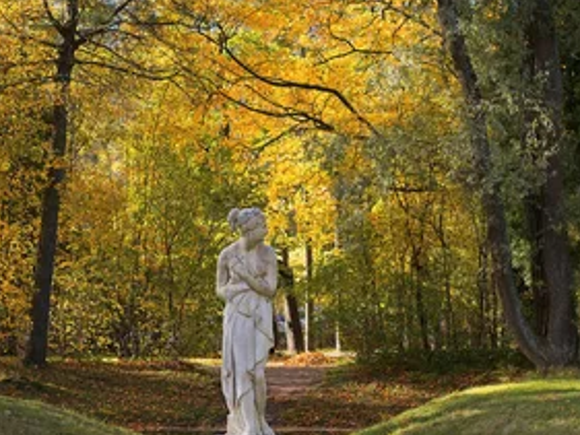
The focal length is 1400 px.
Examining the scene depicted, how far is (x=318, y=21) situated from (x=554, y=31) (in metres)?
5.11

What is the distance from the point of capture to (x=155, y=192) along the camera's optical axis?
34.8 metres

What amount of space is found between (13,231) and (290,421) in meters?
6.84

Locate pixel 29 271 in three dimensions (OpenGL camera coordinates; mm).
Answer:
(-5373, -1108, -28665)

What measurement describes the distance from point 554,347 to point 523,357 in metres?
6.89

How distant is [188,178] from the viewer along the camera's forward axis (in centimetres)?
3496

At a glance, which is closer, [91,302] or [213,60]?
[213,60]

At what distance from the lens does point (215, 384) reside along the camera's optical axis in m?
29.3

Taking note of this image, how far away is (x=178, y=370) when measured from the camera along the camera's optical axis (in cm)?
3160

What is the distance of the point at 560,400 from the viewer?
20.0 metres

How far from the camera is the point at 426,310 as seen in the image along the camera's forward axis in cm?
3484

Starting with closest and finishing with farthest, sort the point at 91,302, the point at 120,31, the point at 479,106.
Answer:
the point at 479,106
the point at 120,31
the point at 91,302

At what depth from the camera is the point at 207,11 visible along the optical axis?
1066 inches

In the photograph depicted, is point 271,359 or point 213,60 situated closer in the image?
point 213,60

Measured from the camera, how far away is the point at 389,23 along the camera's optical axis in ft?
89.0

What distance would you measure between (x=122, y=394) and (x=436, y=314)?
1042 centimetres

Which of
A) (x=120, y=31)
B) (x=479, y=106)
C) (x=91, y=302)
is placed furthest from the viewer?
(x=91, y=302)

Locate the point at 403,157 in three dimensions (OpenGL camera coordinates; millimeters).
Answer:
(1904, 1005, -23523)

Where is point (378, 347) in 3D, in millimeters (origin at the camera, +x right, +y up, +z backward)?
(2264, -3321, -35667)

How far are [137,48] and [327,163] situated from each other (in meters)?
5.46

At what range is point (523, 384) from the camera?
72.7 ft

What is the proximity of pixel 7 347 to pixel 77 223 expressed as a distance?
3280 millimetres

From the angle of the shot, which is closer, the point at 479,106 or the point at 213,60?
the point at 479,106
